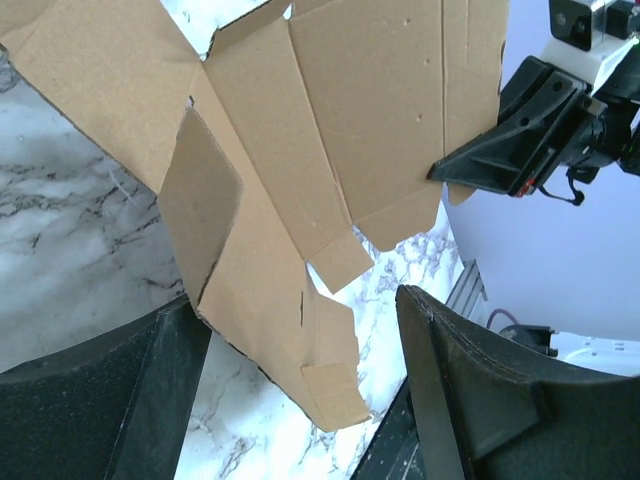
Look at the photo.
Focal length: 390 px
<question>Tell me which of the point at (x=42, y=226) and the point at (x=362, y=265) sits nearer to the lens.</question>
<answer>The point at (x=42, y=226) is closer to the camera.</answer>
<question>Tell me which of the point at (x=506, y=413) and the point at (x=219, y=379) sits nearer to the lens.</question>
<answer>The point at (x=506, y=413) is closer to the camera.</answer>
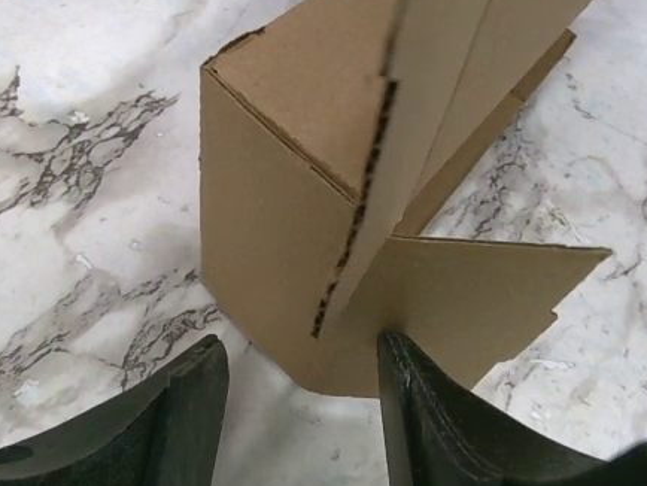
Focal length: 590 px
<question>Tell me which of the point at (x=617, y=6) and the point at (x=133, y=392) sits nearer to the lens.</question>
<answer>The point at (x=133, y=392) is closer to the camera.</answer>
<question>Tell me which of the point at (x=75, y=254) and the point at (x=370, y=5) sits nearer to the lens.</question>
<answer>The point at (x=370, y=5) is closer to the camera.</answer>
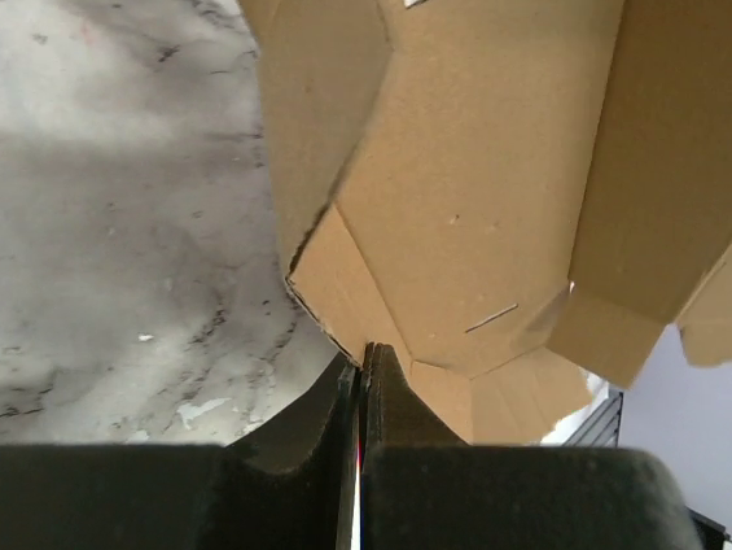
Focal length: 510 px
<question>Tell me which of the point at (x=372, y=219) and the point at (x=578, y=310) sits nearer to the lens.</question>
<answer>The point at (x=372, y=219) is closer to the camera.</answer>
<question>Tell me which of the point at (x=220, y=269) and the point at (x=113, y=296) sits nearer to the lens.</question>
<answer>The point at (x=113, y=296) is closer to the camera.</answer>
